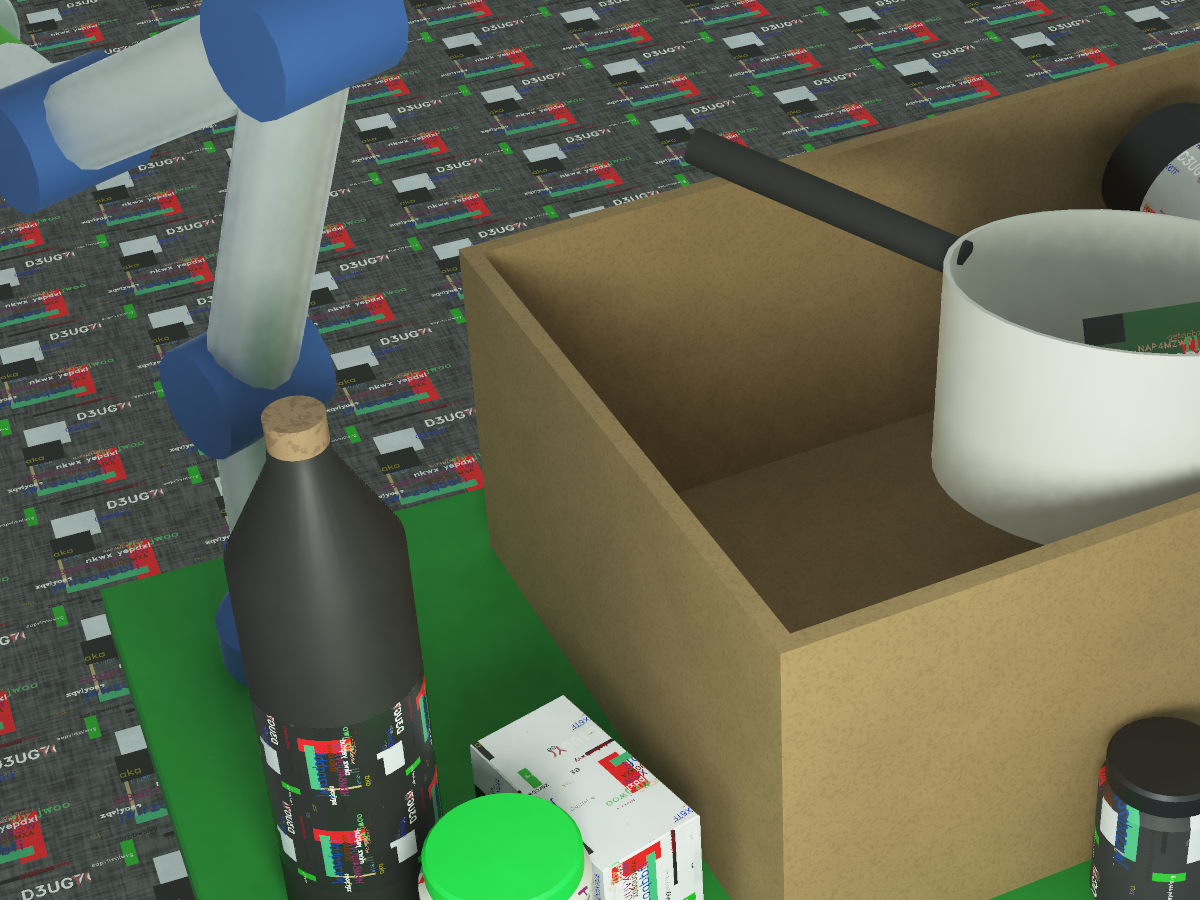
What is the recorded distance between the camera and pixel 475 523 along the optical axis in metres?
1.541

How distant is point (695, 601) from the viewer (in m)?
1.181

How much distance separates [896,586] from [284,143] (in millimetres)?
511

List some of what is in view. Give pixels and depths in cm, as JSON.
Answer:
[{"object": "box", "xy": [600, 799], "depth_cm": 122.7}]

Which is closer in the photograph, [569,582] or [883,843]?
[883,843]

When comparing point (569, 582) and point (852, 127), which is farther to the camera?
point (852, 127)

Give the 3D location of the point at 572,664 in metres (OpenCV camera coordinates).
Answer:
(-0.016, 0.127, 1.423)

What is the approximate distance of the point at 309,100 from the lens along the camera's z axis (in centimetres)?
111.0

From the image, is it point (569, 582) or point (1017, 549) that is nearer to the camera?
point (569, 582)

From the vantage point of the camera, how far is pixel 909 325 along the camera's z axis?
5.107ft

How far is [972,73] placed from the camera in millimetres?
3956

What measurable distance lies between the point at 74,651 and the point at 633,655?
5.683 feet

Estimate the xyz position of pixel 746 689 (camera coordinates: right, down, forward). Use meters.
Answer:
(0.070, 0.115, 1.149)

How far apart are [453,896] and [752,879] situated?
0.173 metres

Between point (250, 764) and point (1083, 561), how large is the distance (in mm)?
502

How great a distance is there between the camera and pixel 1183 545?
1.170 metres

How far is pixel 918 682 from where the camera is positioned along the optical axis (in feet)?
3.748

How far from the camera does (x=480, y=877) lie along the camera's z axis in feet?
3.747
